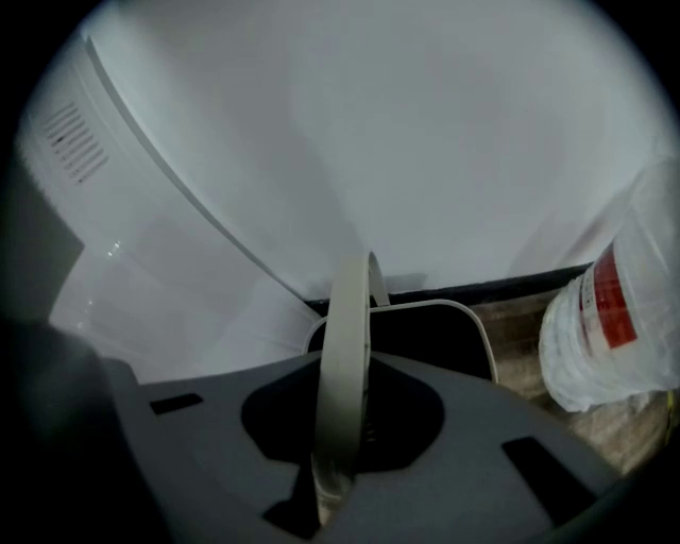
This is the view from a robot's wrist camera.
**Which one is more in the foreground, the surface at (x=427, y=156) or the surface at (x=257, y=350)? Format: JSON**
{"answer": "surface at (x=427, y=156)"}

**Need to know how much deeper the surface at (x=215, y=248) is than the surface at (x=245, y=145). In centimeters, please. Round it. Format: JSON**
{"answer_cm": 8}

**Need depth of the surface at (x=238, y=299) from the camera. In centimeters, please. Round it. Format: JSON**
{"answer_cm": 24}

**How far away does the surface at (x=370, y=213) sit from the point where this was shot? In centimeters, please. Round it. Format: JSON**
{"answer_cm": 18}

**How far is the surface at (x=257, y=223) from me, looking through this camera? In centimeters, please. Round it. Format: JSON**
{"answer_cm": 21}

